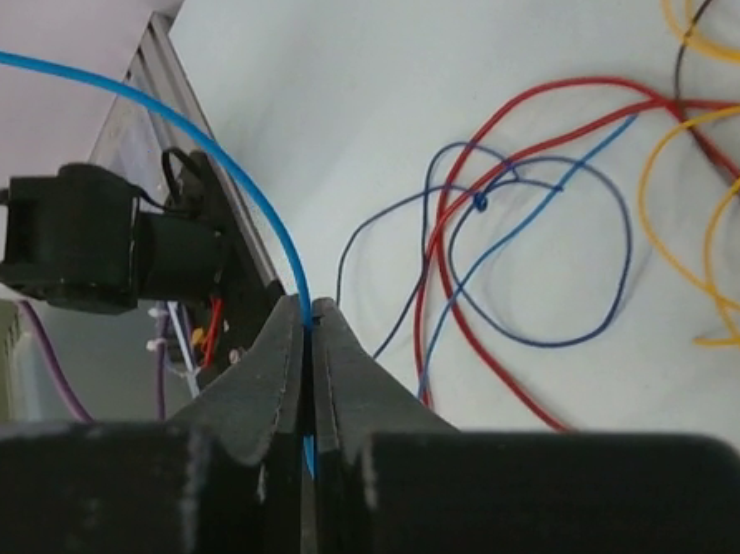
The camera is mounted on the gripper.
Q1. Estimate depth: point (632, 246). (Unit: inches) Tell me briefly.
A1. 10.1 in.

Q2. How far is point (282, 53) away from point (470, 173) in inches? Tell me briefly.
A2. Best guess: 8.0 in.

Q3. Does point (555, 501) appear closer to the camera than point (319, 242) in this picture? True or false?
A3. true

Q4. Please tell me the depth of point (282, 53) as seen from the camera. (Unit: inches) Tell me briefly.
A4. Roughly 17.7 in from the viewpoint.

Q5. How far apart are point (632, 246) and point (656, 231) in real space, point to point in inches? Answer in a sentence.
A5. That's roughly 0.4 in.

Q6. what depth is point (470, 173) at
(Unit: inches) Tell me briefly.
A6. Around 12.5 in.

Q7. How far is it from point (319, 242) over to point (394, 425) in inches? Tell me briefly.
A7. roughly 12.8 in

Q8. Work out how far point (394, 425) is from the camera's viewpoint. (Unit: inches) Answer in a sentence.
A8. Point (394, 425) sits about 3.1 in away.

